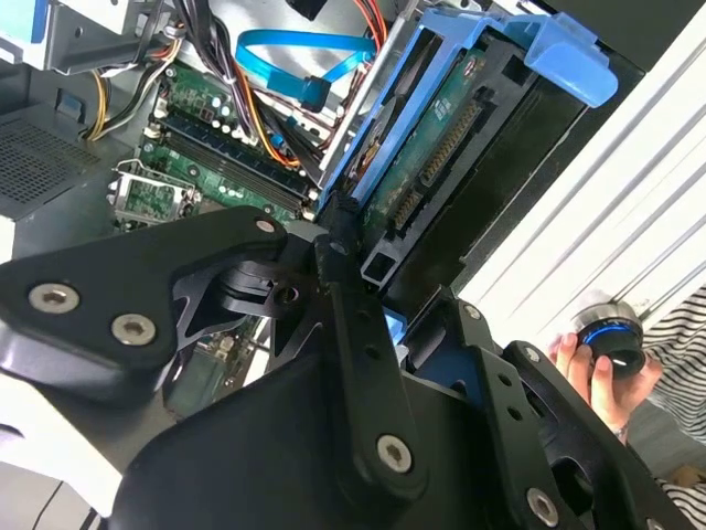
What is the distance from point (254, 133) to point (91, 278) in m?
0.29

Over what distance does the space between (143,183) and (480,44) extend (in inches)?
14.64

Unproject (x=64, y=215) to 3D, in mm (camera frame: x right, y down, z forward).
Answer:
(-221, -36, 334)

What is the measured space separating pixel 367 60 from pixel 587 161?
0.23 meters

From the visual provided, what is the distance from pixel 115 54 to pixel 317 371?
11.08 inches

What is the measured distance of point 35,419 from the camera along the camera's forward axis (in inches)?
2.43

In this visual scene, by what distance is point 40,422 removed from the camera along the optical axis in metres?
0.06

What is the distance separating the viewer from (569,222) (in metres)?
0.41

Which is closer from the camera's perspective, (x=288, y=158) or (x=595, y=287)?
(x=288, y=158)

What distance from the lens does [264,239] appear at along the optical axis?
10.6cm

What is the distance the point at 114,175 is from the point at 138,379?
0.37 metres

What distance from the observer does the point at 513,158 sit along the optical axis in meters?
0.12

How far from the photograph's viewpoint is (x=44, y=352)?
0.192ft

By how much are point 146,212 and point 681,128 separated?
481 mm

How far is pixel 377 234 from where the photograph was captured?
0.13 m

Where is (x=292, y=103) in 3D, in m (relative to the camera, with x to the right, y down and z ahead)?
(-0.041, -0.114, 0.312)

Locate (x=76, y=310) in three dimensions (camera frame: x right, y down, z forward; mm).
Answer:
(-40, 7, 64)

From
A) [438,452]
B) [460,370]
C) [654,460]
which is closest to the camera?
[438,452]

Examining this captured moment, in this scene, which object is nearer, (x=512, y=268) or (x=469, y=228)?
(x=469, y=228)

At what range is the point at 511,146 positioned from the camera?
0.374 feet

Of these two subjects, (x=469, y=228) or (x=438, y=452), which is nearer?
(x=438, y=452)

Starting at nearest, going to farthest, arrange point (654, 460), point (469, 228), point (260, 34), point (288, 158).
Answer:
point (469, 228) < point (260, 34) < point (288, 158) < point (654, 460)

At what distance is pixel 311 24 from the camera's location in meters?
0.34
